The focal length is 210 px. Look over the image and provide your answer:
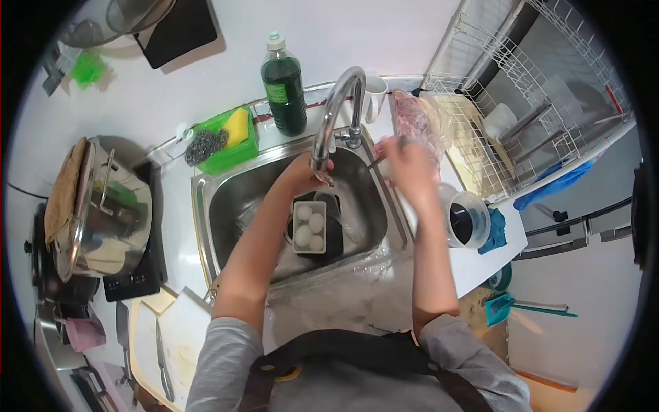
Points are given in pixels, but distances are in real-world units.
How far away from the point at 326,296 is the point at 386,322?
142 millimetres

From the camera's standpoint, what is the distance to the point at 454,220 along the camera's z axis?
47.0cm

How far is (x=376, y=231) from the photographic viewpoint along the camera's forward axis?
60.7 centimetres

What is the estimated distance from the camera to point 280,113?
413mm

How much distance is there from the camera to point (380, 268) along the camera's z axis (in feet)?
1.389

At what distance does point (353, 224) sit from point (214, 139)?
43.5cm

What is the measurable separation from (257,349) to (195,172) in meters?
0.461

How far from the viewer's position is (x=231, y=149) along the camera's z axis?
1.315 ft

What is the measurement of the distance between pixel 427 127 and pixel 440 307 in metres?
0.403

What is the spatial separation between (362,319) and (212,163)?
1.559ft

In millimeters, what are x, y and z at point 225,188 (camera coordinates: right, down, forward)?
(-268, -80, 509)

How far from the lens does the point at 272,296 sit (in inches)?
15.95

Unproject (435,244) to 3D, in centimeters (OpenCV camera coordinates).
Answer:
(14.5, 3.5, 25.5)

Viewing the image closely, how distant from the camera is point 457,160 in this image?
0.473 meters

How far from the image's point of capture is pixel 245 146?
405 mm

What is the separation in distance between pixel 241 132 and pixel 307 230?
0.986 ft

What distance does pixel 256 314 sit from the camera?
26.2 centimetres

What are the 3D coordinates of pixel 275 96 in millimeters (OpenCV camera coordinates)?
(-97, -230, 341)
